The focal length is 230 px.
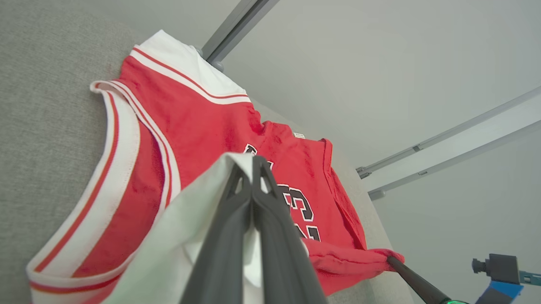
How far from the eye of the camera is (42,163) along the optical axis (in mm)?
133

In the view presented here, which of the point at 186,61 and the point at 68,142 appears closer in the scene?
the point at 68,142

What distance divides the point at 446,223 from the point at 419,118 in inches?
21.80

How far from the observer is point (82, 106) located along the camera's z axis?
0.553ft

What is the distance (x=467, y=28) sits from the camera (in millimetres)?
673

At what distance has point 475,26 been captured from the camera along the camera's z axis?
2.211ft

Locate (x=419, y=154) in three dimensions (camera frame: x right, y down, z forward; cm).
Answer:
(79.1, 1.2, 127.6)

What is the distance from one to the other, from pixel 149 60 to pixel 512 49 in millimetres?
1097

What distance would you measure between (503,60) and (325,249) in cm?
100.3

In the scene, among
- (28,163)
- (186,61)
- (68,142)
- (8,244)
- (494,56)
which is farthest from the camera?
(494,56)

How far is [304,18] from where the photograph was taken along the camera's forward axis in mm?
573

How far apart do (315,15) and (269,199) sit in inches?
24.15

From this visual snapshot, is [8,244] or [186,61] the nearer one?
[8,244]

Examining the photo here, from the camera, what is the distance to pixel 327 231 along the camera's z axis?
0.340 m

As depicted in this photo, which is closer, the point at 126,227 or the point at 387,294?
the point at 126,227

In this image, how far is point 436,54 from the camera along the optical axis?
0.734 m

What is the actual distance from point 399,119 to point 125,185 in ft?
3.469

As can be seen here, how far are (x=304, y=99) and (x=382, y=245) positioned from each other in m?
0.495

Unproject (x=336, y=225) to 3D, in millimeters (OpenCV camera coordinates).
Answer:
(102, 114, 368)

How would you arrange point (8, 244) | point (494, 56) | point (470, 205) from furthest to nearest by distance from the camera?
point (470, 205), point (494, 56), point (8, 244)

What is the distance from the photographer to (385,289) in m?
0.416

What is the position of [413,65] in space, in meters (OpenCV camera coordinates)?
(0.455, -0.277, 0.755)

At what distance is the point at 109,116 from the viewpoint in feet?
0.542
